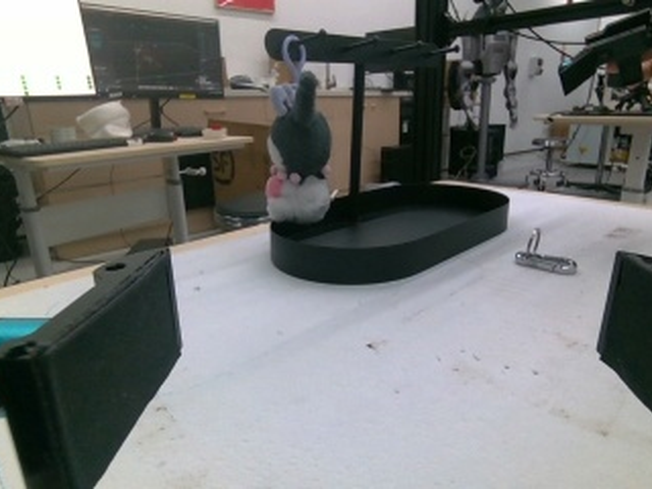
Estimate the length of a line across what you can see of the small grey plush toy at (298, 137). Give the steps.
True span ~ 12.5 cm
Edges: (296, 220), (301, 74)
Apparent span = sqrt((301 - 296)**2 + (220 - 74)**2) = 146 px
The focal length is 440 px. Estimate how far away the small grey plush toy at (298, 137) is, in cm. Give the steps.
Distance from the camera = focal length * true span / apparent span = 440 * 12.5 / 146 = 37.7 cm
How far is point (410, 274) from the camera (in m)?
0.350
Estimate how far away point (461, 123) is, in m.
3.464
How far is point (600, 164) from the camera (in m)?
2.895
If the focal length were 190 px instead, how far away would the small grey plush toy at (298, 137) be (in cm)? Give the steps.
Distance from the camera = focal length * true span / apparent span = 190 * 12.5 / 146 = 16.3 cm
